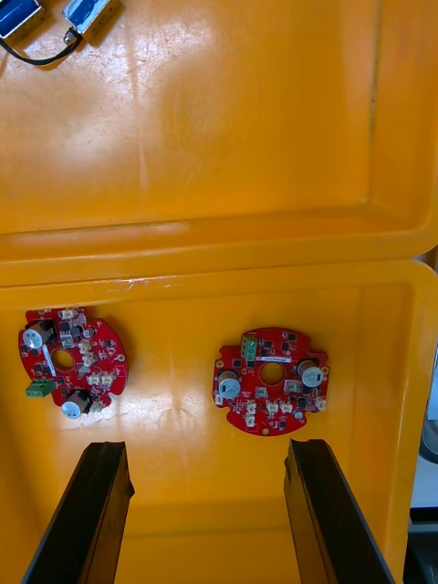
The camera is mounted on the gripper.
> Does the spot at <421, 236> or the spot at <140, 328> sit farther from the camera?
the spot at <140, 328>
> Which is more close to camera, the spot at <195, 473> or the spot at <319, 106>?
the spot at <319, 106>
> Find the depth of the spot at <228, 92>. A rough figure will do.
about 23cm
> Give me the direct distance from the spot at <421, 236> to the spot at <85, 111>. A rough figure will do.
about 21cm
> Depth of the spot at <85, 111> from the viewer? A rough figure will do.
about 23cm
